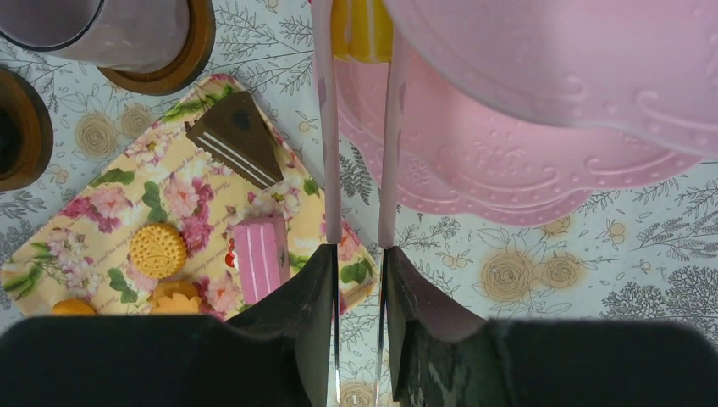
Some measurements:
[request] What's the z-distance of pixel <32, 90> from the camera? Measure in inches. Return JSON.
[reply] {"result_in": 12.2}
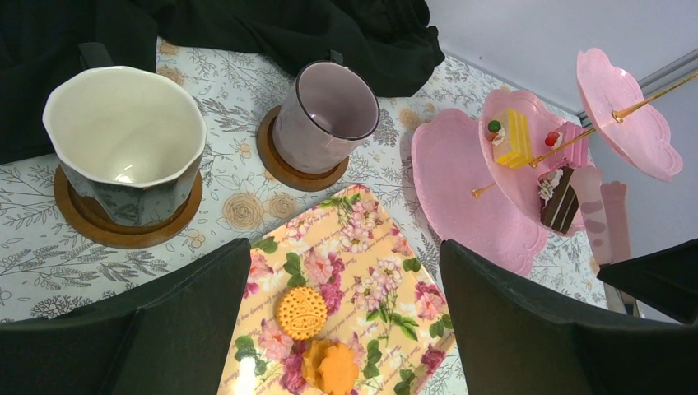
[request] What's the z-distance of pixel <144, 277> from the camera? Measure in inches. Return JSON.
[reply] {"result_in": 11.4}
